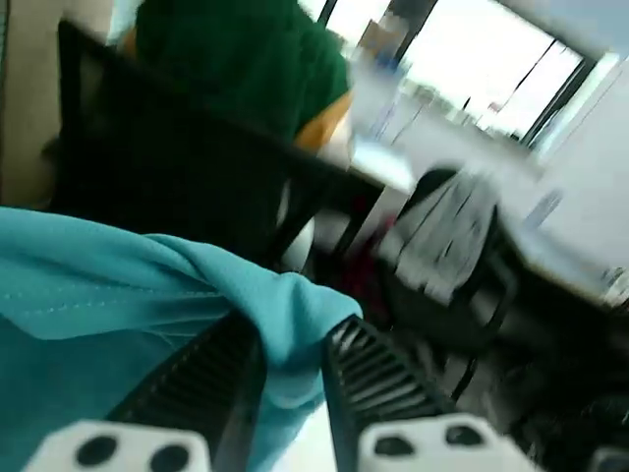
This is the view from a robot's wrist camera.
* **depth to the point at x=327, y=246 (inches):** 92
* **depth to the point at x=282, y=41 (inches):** 29
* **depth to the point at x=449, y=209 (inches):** 73
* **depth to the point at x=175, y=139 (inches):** 29
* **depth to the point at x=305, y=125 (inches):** 31
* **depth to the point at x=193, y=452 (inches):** 3
